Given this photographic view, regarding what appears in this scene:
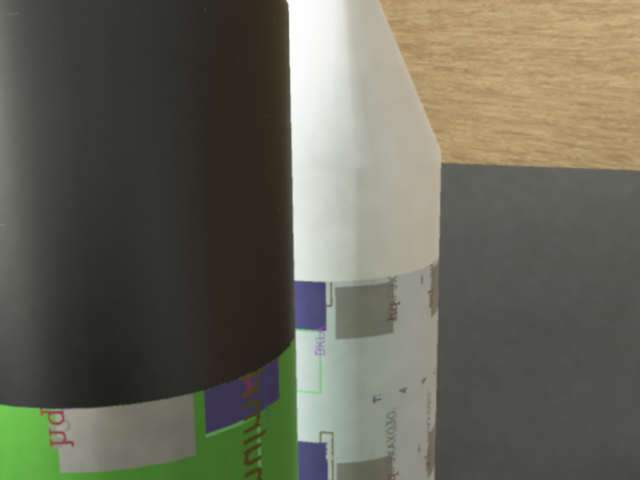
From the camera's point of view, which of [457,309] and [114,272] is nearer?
[114,272]

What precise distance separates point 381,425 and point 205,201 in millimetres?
143

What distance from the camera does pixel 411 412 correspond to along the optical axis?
30.0 centimetres

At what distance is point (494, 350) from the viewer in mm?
636

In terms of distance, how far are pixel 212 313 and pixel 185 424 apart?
2.4 cm

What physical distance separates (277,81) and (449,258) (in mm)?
711

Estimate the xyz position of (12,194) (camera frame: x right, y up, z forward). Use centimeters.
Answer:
(-5.7, 0.8, 16.6)

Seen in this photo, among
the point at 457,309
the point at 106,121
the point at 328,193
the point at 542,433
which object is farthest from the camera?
the point at 457,309

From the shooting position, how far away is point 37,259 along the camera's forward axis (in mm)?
168

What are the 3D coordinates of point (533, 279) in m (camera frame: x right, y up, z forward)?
(0.194, -0.036, 0.810)

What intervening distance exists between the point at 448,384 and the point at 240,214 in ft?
1.375

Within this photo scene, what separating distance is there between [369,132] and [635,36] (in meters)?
2.719

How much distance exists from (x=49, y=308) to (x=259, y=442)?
5.7 cm

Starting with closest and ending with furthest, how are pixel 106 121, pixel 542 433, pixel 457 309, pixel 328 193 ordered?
pixel 106 121 < pixel 328 193 < pixel 542 433 < pixel 457 309

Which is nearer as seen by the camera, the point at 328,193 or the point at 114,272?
the point at 114,272

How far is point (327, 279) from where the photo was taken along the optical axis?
0.911 ft

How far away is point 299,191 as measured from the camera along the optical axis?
0.894ft

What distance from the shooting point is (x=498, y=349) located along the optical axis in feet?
2.093

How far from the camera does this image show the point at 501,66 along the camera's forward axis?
3.254 meters

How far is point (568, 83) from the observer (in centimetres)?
299.7

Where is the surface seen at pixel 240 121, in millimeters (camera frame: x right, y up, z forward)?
(-16, 24, 179)

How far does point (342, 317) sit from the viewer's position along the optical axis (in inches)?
11.05

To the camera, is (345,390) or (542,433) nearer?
(345,390)
